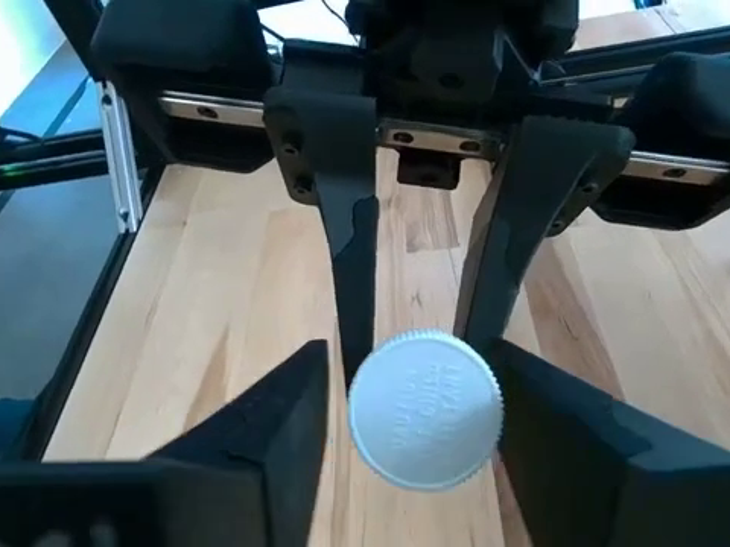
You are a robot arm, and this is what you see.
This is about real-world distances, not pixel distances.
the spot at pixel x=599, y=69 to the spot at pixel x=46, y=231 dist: 201.4 centimetres.
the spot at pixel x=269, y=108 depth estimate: 13.6 centimetres.
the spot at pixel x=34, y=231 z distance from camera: 189.8 centimetres.
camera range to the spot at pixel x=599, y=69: 51.8 centimetres.
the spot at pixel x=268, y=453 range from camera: 6.1 centimetres.
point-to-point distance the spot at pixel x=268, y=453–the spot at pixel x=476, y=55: 11.0 centimetres.
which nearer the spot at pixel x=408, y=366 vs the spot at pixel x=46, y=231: The spot at pixel x=408, y=366.
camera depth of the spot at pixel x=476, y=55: 12.6 centimetres.
